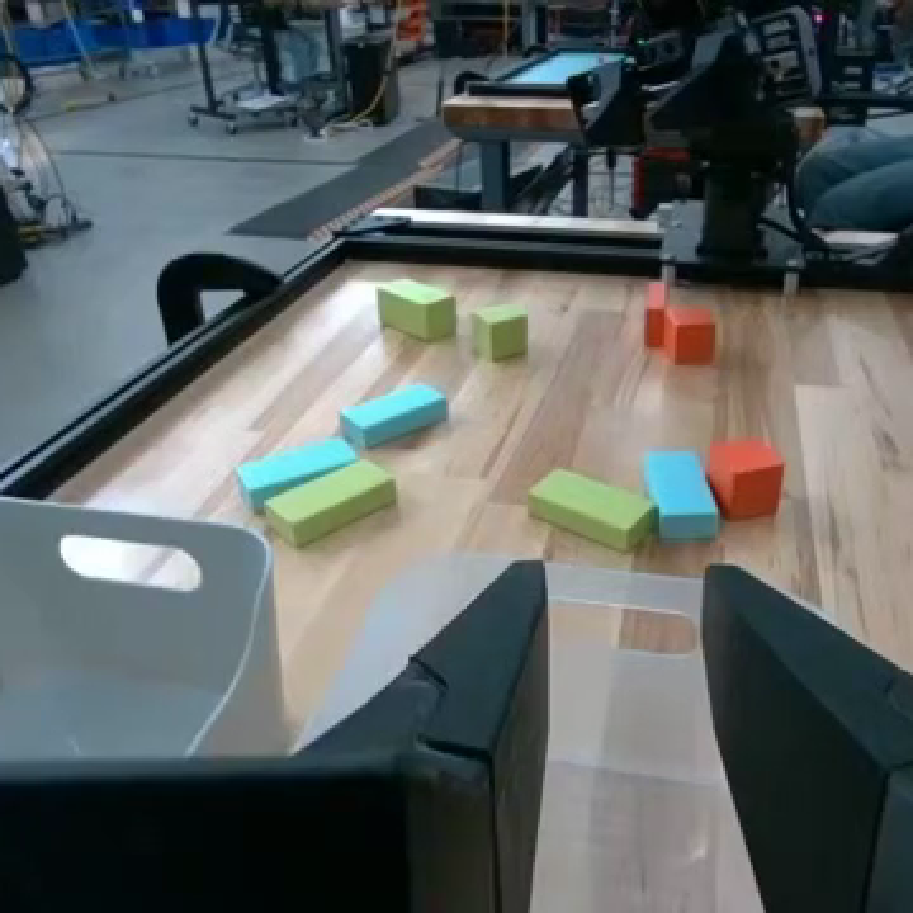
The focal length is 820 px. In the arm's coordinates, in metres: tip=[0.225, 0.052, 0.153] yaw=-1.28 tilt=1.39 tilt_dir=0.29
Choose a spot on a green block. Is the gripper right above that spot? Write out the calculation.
Green block: pixel (582, 505)
Spot straight below the gripper: below the picture
Offset right in the picture: about -0.009 m
Offset up in the picture: about 0.264 m
Picture right, in the arm's axes = (cos(yaw), sin(yaw)) = (cos(-1.28), sin(-1.28)) = (0.287, -0.958)
Picture up, in the arm's axes = (-sin(yaw), cos(yaw)) = (0.958, 0.287)
Move = offset right * picture right + offset up * picture up = -0.009 * (0.287, -0.958) + 0.264 * (0.958, 0.287) = (0.250, 0.084) m
New position = tip + move = (0.225, 0.052) + (0.250, 0.084) = (0.475, 0.136) m
Distance to move = sqrt(0.250^2 + 0.084^2) = 0.264 m
Lined up (within 0.02 m)? 0.264 >= 0.02, so no
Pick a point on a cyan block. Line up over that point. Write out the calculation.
Cyan block: pixel (673, 467)
Spot straight below the gripper: below the picture
Offset right in the picture: about 0.041 m
Offset up in the picture: about 0.300 m
Picture right, in the arm's axes = (cos(yaw), sin(yaw)) = (cos(-1.28), sin(-1.28)) = (0.287, -0.958)
Picture up, in the arm's axes = (-sin(yaw), cos(yaw)) = (0.958, 0.287)
Move = offset right * picture right + offset up * picture up = 0.041 * (0.287, -0.958) + 0.300 * (0.958, 0.287) = (0.299, 0.047) m
New position = tip + move = (0.225, 0.052) + (0.299, 0.047) = (0.524, 0.099) m
Distance to move = sqrt(0.299^2 + 0.047^2) = 0.303 m
Lined up before moving (within 0.02 m)? 0.303 >= 0.02, so no
